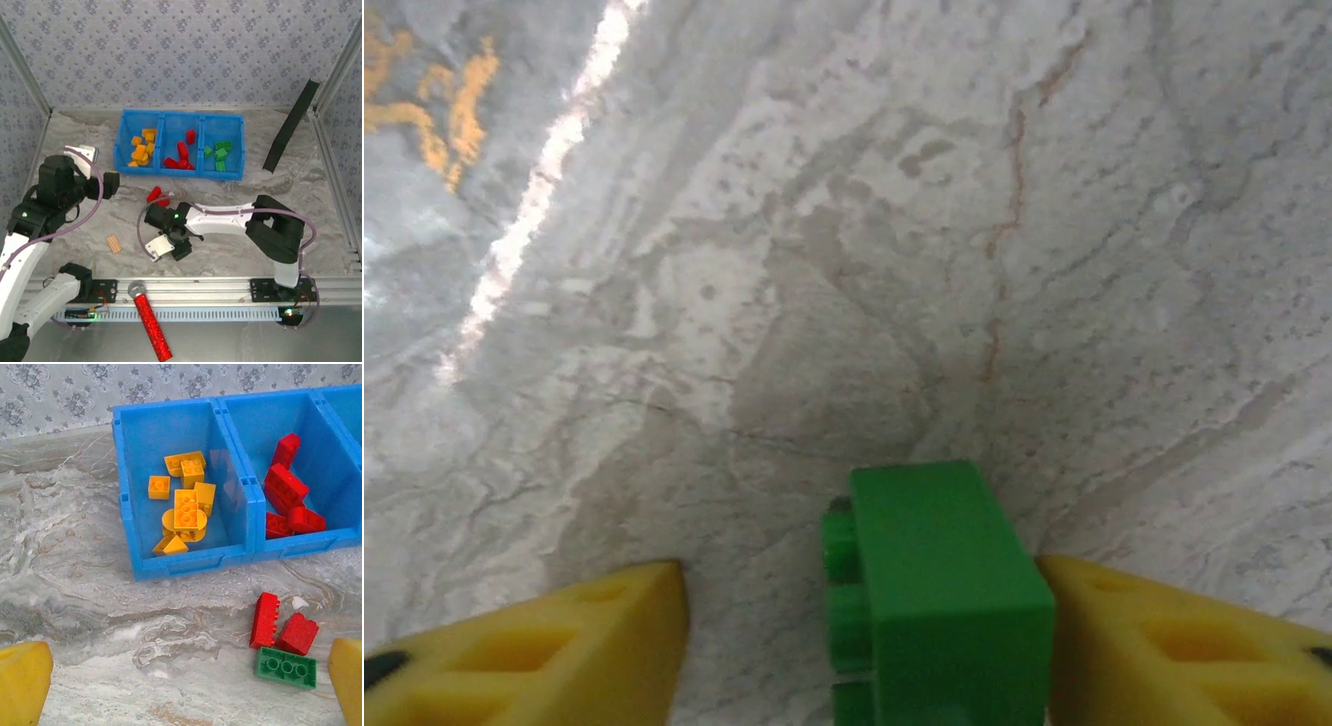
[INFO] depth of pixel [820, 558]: 9.3 centimeters
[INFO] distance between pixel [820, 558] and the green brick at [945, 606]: 3.5 centimeters
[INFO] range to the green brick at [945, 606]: 6.2 centimeters
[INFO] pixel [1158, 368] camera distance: 8.8 centimeters
